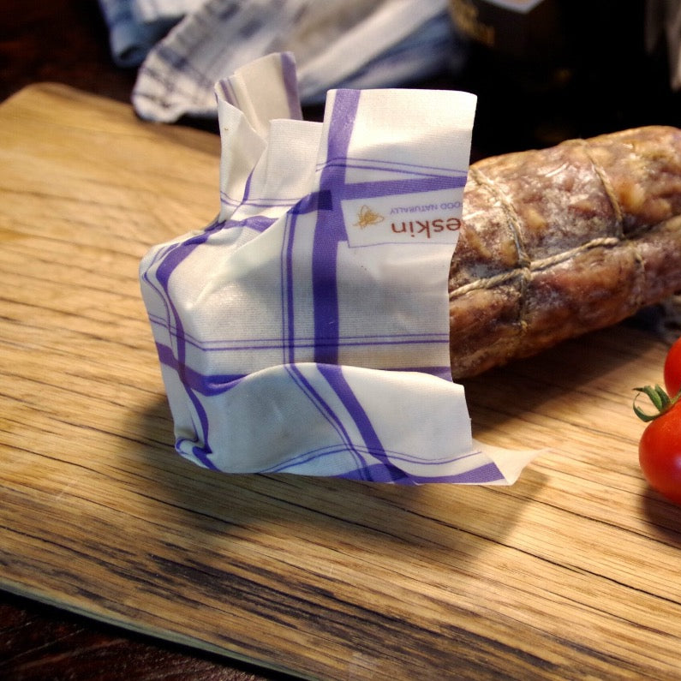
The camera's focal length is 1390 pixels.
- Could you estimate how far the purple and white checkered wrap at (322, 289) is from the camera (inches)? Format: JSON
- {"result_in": 12.8}
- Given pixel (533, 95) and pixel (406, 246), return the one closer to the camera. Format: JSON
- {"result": "pixel (406, 246)"}
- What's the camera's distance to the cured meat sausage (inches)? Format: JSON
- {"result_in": 14.2}
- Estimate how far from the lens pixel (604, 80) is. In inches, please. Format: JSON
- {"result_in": 18.3}
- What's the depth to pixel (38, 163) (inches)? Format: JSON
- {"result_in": 17.2}
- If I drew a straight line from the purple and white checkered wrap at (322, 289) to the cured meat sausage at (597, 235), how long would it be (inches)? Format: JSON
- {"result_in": 3.1}
